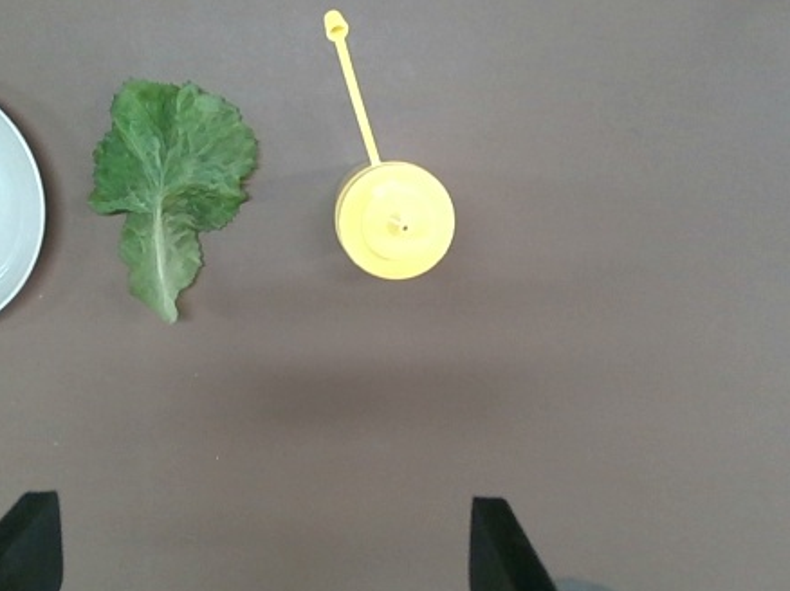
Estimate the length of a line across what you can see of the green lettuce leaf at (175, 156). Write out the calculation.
Actual size ≈ 13.7 cm
Edges: (119, 253), (212, 94)
Apparent size = √((212 − 119)² + (253 − 94)²) = 184 px
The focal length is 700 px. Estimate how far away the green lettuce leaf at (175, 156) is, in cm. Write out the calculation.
Depth = focal length × actual size ÷ apparent size = 700 × 13.7 ÷ 184 = 52.1 cm
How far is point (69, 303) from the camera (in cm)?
54.2
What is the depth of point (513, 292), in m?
0.54
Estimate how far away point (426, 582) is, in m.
0.57
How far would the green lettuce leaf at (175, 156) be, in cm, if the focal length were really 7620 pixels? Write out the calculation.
Depth = focal length × actual size ÷ apparent size = 7620 × 13.7 ÷ 184 = 567.4 cm
